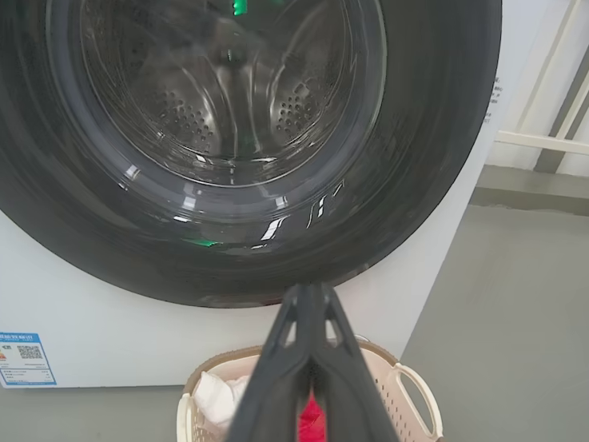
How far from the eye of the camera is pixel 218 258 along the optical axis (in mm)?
422

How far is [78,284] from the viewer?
1.475 feet

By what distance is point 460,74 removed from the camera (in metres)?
0.341

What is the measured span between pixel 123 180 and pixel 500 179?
136.5 centimetres

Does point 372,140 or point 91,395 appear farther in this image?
point 91,395

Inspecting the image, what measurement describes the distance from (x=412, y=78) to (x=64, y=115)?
12.48 inches

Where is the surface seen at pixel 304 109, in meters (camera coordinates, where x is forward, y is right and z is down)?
(0.420, 0.011, -0.118)

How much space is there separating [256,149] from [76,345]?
339mm

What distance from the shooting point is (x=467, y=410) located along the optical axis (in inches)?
23.79

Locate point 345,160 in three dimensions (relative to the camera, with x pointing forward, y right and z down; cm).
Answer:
(42.1, 5.6, -6.4)

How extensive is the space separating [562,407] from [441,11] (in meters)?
0.664

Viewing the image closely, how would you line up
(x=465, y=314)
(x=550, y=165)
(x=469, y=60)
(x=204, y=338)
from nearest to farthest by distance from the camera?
(x=469, y=60) < (x=204, y=338) < (x=465, y=314) < (x=550, y=165)

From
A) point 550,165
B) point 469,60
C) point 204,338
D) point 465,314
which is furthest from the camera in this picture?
point 550,165

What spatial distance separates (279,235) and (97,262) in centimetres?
18.6

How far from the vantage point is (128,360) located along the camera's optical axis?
52.5 cm

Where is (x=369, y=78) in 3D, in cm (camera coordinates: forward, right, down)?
(38.4, 7.4, -13.8)

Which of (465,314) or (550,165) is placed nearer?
(465,314)

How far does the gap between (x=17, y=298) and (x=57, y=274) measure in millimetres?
61

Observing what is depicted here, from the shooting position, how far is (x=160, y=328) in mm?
502

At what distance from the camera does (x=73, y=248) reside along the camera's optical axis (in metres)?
0.390

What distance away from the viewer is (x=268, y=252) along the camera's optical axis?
426 mm

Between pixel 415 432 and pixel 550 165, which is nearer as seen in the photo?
pixel 415 432

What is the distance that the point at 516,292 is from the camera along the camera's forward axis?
35.37 inches
